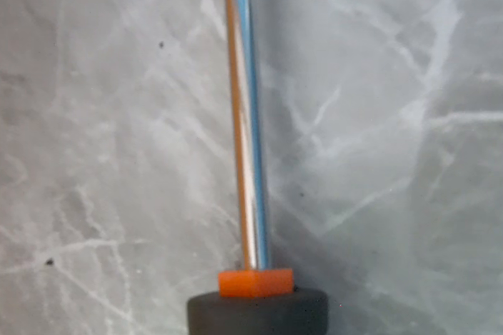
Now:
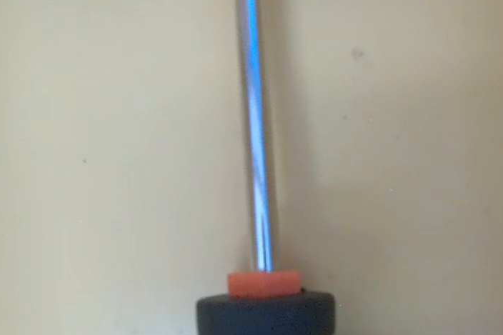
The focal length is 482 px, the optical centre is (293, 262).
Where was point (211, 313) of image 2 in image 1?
moved
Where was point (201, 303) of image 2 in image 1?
moved
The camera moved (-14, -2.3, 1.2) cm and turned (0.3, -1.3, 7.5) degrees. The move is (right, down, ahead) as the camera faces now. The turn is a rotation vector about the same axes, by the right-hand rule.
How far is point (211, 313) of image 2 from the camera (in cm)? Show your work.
Same point in image 1: it moved, so can't triangulate
Depth by eye ≈ 8.6 cm
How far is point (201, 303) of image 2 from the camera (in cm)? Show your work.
Same point in image 1: it moved, so can't triangulate
Depth by eye ≈ 8.8 cm
